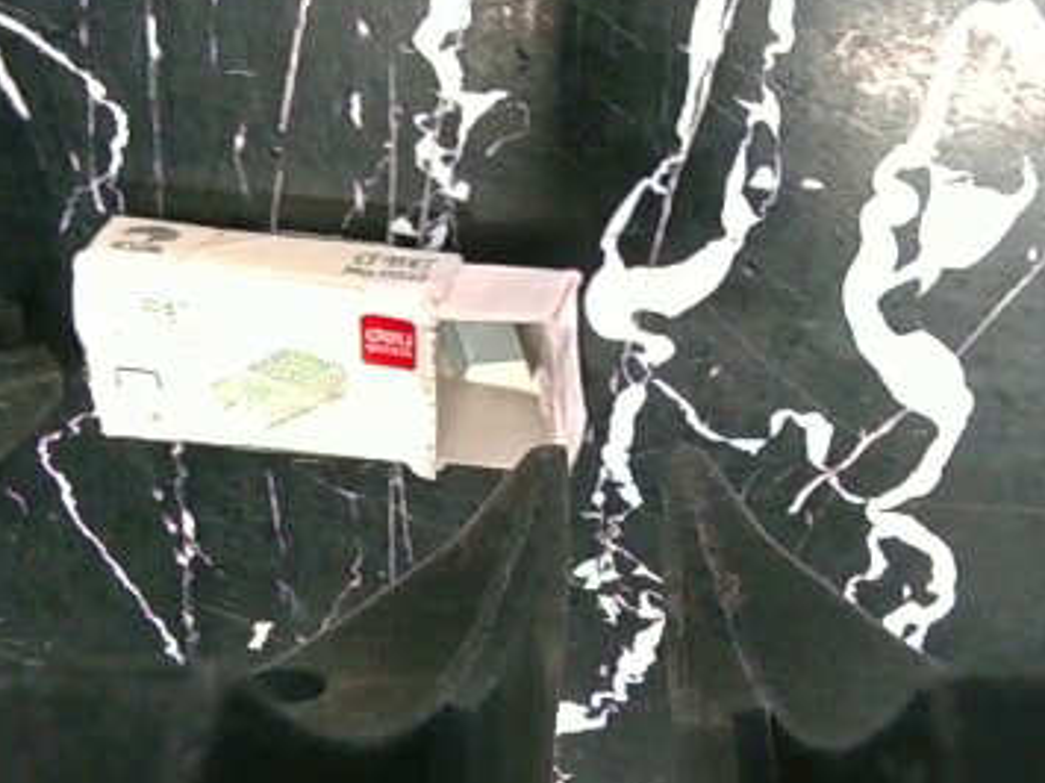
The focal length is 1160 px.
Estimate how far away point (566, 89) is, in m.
0.16
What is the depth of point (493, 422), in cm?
17.3
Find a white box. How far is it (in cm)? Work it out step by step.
Location: (292, 342)
Endpoints: (73, 318), (581, 383)
Size in pixels = sqrt((581 - 73)**2 + (383 - 318)**2) = 512 px
True size ~ 7.5 cm
Depth = focal length * true size / size in pixels = 1160 * 7.5 / 512 = 17.0 cm
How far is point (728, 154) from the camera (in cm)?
16.8
